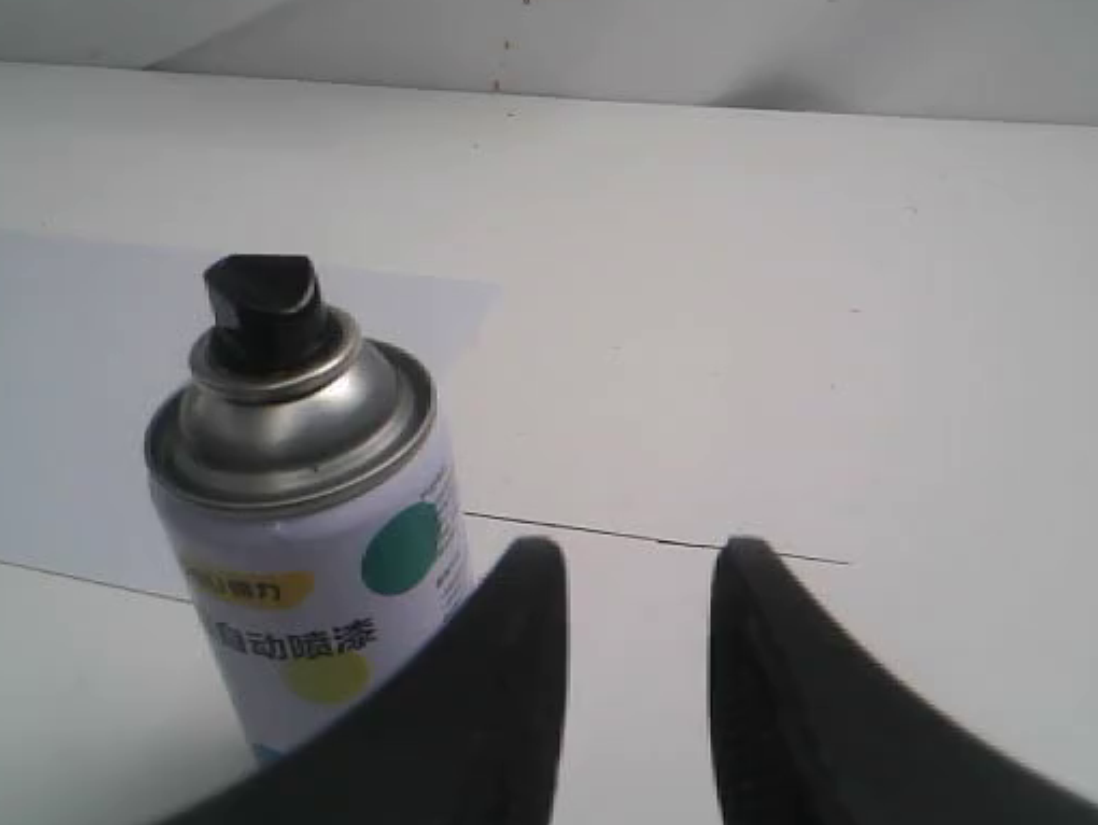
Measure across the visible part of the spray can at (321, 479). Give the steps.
True size ≈ 5.7 cm
Edge pixels: (169, 540), (443, 432)
Apparent size = sqrt((443 - 169)^2 + (540 - 432)^2) = 295 px
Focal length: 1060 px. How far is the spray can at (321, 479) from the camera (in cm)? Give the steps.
Depth = focal length * true size / apparent size = 1060 * 5.7 / 295 = 20.5 cm
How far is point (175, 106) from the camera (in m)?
0.728
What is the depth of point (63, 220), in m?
0.593
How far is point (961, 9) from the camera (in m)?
0.621
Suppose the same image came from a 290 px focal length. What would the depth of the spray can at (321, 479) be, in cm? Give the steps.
Depth = focal length * true size / apparent size = 290 * 5.7 / 295 = 5.6 cm
